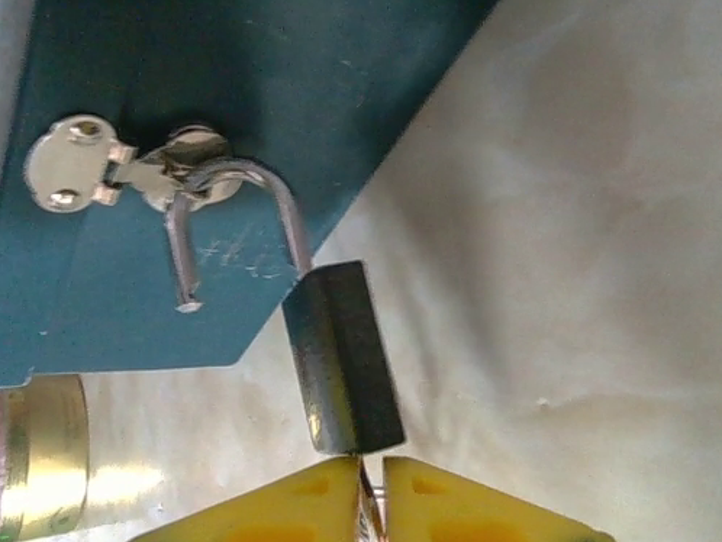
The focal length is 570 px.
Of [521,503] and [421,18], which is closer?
[521,503]

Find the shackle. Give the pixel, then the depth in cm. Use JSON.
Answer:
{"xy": [293, 232], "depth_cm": 11.0}

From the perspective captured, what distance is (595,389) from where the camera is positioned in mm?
90

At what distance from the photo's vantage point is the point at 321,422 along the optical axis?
0.312ft

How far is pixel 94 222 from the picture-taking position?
0.115 m

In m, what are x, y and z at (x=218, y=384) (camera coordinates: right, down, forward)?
(-0.049, 0.039, 0.196)

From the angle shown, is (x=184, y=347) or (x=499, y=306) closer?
(x=499, y=306)

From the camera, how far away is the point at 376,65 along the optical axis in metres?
0.109

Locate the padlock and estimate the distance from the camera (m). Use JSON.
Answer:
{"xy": [344, 358], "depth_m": 0.085}

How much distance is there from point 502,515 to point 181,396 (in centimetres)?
17.4

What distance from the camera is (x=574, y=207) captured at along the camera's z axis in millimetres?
95

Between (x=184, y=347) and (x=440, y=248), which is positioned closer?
(x=440, y=248)

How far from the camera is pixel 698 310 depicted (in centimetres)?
7.9

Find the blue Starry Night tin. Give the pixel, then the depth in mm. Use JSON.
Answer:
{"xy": [267, 47], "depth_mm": 97}

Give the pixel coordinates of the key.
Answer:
[368,510]

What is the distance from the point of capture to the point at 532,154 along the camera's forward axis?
0.334ft

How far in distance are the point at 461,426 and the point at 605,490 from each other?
30 millimetres

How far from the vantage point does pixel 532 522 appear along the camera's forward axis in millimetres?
69

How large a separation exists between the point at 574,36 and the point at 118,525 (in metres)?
0.283

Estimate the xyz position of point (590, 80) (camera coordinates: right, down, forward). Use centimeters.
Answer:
(3.8, -3.2, 9.4)

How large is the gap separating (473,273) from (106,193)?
71 millimetres
